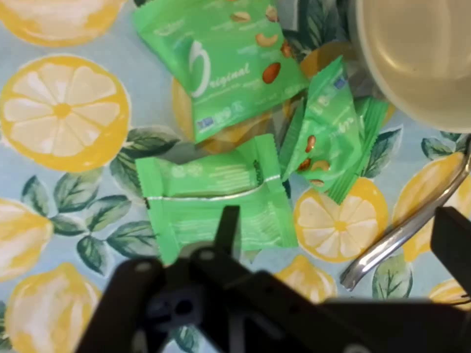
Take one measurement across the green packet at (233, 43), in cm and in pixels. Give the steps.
Physical size: about 7.3 cm
Endpoints: (171, 73), (278, 23)
Size in the image = sqrt((278 - 171)^2 + (73 - 23)^2) = 118 px
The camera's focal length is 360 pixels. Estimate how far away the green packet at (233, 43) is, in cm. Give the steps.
Distance from the camera = focal length * physical size / size in the image = 360 * 7.3 / 118 = 22.3 cm
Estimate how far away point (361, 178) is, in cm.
27.9
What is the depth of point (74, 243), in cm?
26.0
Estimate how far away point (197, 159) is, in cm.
25.6
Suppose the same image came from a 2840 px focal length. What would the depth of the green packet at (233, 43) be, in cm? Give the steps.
Distance from the camera = focal length * physical size / size in the image = 2840 * 7.3 / 118 = 175.7 cm
